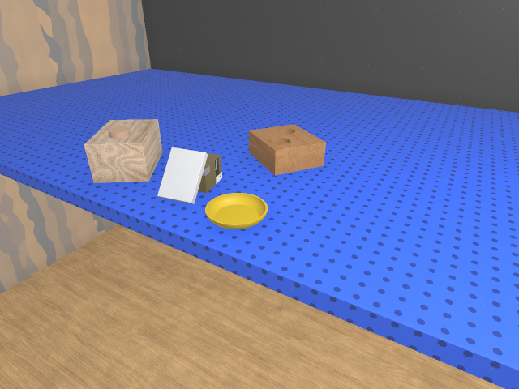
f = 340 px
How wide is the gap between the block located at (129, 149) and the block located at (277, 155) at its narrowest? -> About 7 in
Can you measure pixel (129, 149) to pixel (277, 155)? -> About 9 in
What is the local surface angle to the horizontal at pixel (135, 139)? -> About 1°
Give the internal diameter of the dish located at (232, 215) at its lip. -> About 3 in
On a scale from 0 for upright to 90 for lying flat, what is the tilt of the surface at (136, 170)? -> About 0°
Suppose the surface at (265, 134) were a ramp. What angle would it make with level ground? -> About 0°
